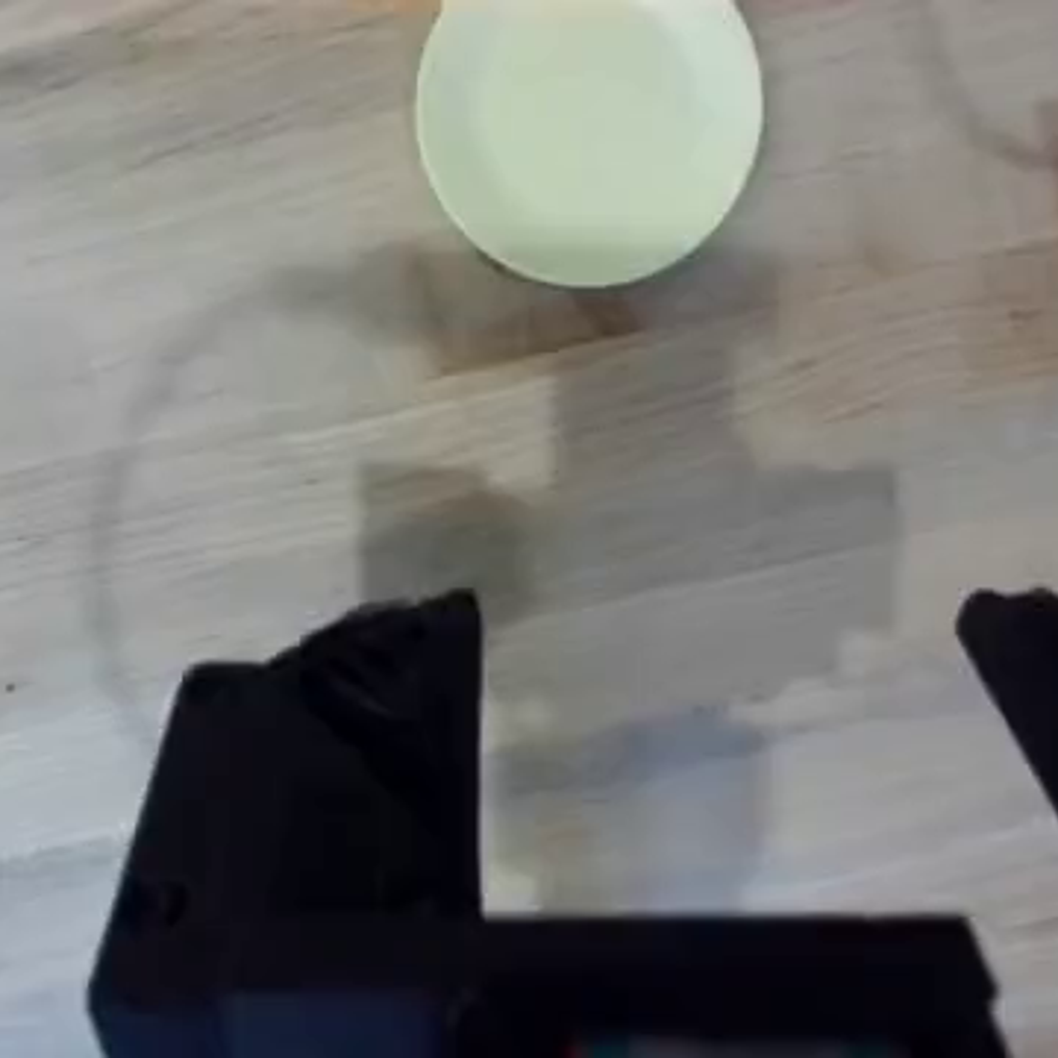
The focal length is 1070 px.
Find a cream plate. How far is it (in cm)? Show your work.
Location: (589, 133)
Edge pixels: (418, 144), (759, 144)
Span in pixels = 759 - 418 = 341 px
Physical span ≈ 11.4 cm
Distance = focal length * physical span / span in pixels = 1070 * 11.4 / 341 = 35.8 cm
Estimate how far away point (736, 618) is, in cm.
38.7
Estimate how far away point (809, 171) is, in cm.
36.5
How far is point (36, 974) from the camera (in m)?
0.407
